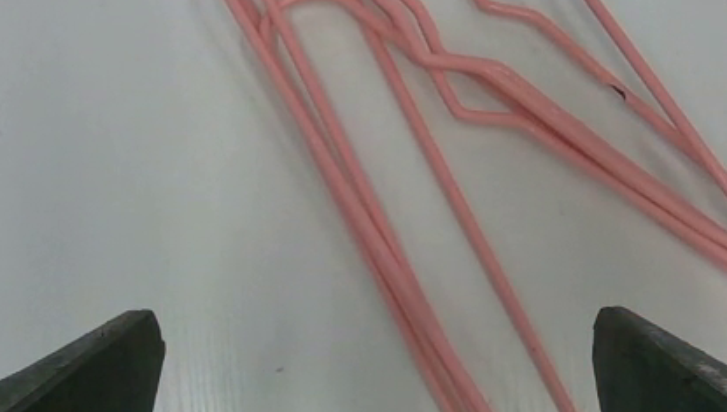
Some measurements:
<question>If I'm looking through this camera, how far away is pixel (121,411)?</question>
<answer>4.9 in</answer>
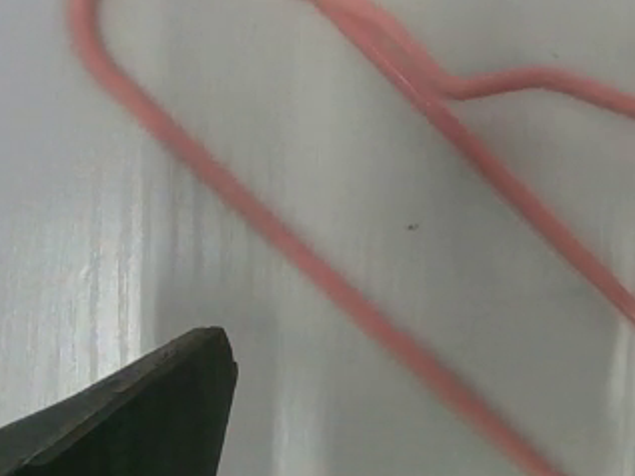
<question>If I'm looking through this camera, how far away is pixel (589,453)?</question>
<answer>6.9 in</answer>
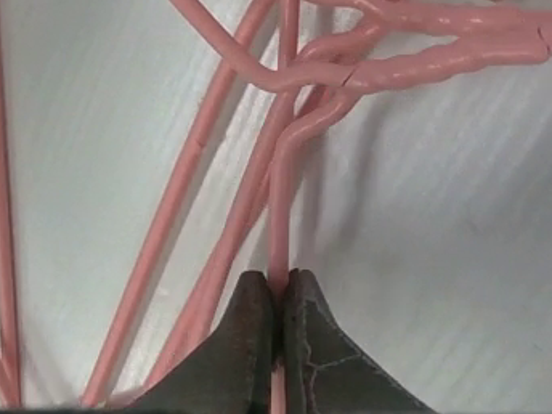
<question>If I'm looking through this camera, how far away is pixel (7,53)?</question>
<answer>6.9 in</answer>
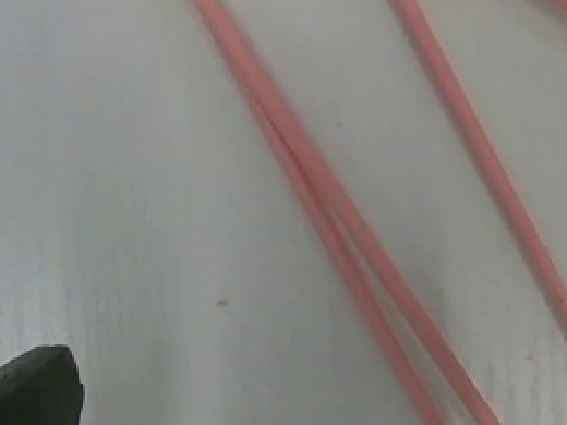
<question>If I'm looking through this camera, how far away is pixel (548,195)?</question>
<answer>8.2 in</answer>
